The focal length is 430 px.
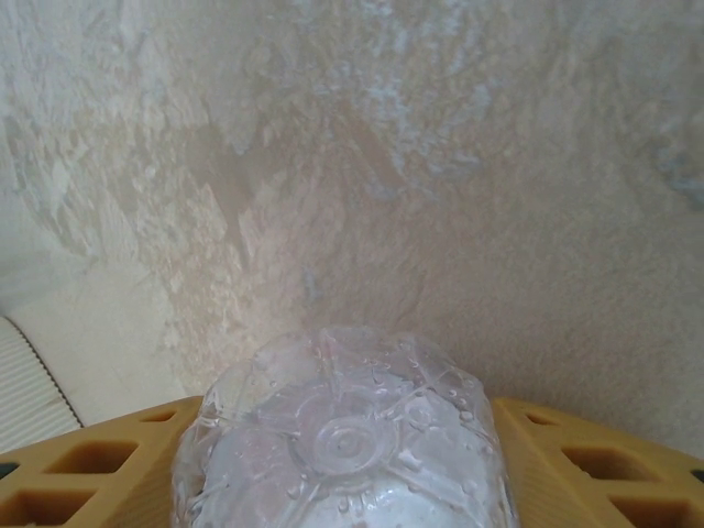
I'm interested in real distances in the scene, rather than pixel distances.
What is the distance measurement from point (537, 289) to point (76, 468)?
0.087 meters

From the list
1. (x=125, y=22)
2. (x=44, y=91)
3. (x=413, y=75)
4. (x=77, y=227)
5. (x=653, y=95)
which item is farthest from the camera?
(x=77, y=227)

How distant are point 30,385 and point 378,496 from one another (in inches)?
13.59

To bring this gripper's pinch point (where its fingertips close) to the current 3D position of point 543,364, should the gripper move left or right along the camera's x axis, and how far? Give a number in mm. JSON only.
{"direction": "right", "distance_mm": 40}

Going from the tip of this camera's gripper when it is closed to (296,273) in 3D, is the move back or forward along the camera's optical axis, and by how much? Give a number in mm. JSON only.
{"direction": "forward", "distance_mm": 31}

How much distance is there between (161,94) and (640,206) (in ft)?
0.424

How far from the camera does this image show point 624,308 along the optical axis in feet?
0.253

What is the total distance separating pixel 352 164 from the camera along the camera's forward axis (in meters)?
0.100

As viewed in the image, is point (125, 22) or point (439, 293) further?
point (125, 22)

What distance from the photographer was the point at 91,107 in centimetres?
15.8

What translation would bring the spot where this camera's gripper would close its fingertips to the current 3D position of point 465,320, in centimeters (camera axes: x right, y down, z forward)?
(2.5, -2.1, 0.3)

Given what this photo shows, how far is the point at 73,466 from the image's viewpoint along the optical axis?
0.068m

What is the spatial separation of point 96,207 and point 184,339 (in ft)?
0.224

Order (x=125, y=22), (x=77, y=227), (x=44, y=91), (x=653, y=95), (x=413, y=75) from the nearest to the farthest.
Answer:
(x=653, y=95)
(x=413, y=75)
(x=125, y=22)
(x=44, y=91)
(x=77, y=227)

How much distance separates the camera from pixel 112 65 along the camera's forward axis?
142mm

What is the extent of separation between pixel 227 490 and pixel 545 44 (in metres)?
0.089

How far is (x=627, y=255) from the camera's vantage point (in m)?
0.074

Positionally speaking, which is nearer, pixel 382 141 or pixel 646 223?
pixel 646 223

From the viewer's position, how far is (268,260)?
13.0 cm

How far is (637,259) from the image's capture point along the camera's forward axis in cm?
7.3

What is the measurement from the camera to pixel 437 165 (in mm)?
88

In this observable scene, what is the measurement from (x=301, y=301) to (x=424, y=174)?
0.056 meters

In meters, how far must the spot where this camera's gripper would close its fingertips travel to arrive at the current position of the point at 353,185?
0.052

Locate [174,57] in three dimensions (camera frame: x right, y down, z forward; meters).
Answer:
(-0.050, -0.058, 0.123)

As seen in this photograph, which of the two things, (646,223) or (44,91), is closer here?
(646,223)

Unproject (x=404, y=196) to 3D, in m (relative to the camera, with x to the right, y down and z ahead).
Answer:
(0.012, -0.014, 0.095)

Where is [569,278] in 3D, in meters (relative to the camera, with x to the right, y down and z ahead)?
(0.041, 0.003, 0.081)
